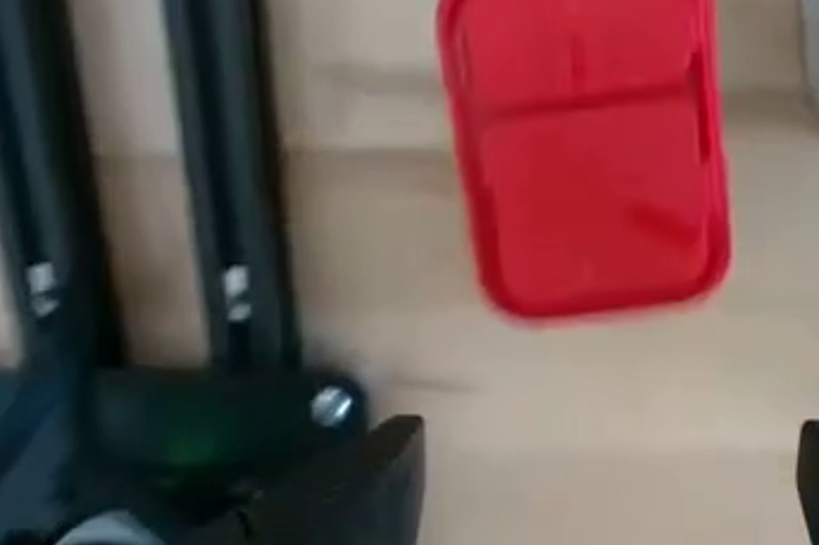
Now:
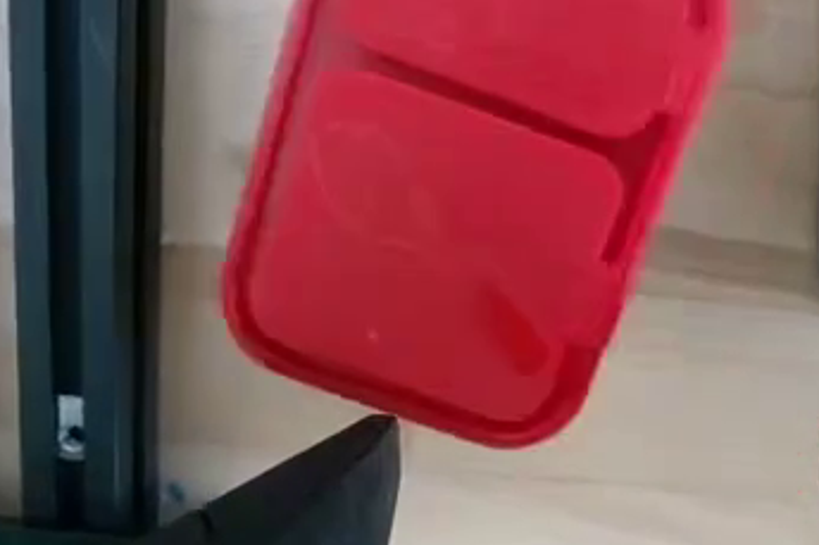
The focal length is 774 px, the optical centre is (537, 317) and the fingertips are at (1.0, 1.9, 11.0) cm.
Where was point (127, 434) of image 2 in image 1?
[277, 299]
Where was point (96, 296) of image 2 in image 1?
[245, 190]
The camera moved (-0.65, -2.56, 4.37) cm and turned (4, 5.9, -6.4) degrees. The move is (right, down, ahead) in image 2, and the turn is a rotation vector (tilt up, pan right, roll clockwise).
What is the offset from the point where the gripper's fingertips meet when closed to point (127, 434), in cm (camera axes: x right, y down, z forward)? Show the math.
Match in image 1: (277, 299)
Lens distortion: small
Corrected for the turn = (277, 299) rotated by (-4, -5.9, 6.4) degrees = (186, 319)
Disparity in y = 319 - 434 = -115 px
Pixels from centre = 319 - 317 = 2 px
Depth = (focal length * move down - pixels from centre * move ahead) / disparity = (774 * (-2.56) - 2 * 4.37) / (-115) = (-1981.44 - 8.74) / (-115) = -1990.18 / (-115) = 17.3 cm
Right of the camera = (x - centre x) * depth / focal length = (127 - 537) * 17.3 / 774 = -9.2 cm
Down from the camera = (y - centre y) * depth / focal length = (434 - 317) * 17.3 / 774 = 2.6 cm
Offset = (right, down, depth) - fingertips = (-9.2, 2.6, 17.3) - (1.0, 1.9, 11.0) = (-10.2, 0.7, 6.3) cm
Is that point where the fingertips would close? no
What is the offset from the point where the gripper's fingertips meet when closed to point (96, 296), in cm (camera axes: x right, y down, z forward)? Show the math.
Match in image 1: (245, 190)
Lens distortion: small
Corrected for the turn = (245, 190) rotated by (-4, -5.9, 6.4) degrees = (168, 203)
Disparity in y = 203 - 296 = -93 px
Pixels from centre = 203 - 317 = -114 px
Depth = (focal length * move down - pixels from centre * move ahead) / disparity = (774 * (-2.56) - (-114) * 4.37) / (-93) = (-1981.44 - (-498.18)) / (-93) = -1483.26 / (-93) = 15.9 cm
Right of the camera = (x - centre x) * depth / focal length = (96 - 537) * 15.9 / 774 = -9.1 cm
Down from the camera = (y - centre y) * depth / focal length = (296 - 317) * 15.9 / 774 = -0.4 cm
Offset = (right, down, depth) - fingertips = (-9.1, -0.4, 15.9) - (1.0, 1.9, 11.0) = (-10.1, -2.3, 4.9) cm
Is that point where the fingertips would close? no
